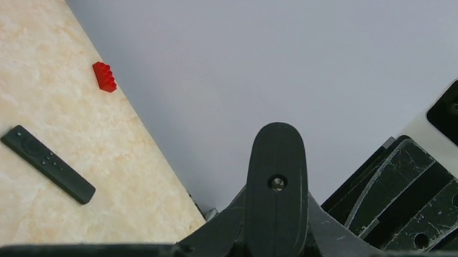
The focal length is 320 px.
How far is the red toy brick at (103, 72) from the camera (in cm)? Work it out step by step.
Physical size ≈ 7.2 cm
Endpoints: (99, 62), (110, 92)
Apparent size = √((110 − 99)² + (92 − 62)²) = 32 px
Distance = focal length × physical size ÷ apparent size = 320 × 7.2 ÷ 32 = 72.0 cm
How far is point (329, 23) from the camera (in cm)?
75.1
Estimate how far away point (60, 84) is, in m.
0.598
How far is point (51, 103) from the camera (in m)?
0.558
